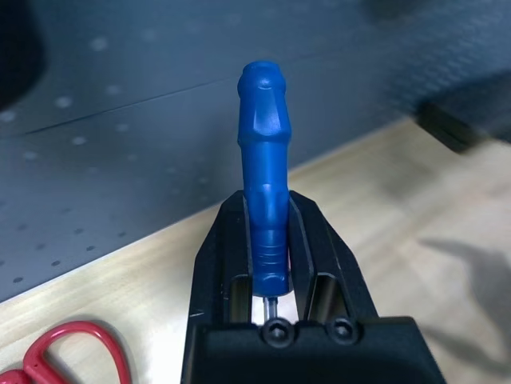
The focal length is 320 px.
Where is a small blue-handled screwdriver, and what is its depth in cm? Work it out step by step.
Position in the image: (265, 127)
Edge pixels: (243, 190), (287, 190)
Span in the image = 287 - 243 = 44 px
Real span ~ 1.6 cm
Depth = focal length * real span / span in the image = 320 * 1.6 / 44 = 11.6 cm
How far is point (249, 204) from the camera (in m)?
0.112
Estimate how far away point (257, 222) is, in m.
0.111
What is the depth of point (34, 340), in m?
0.216
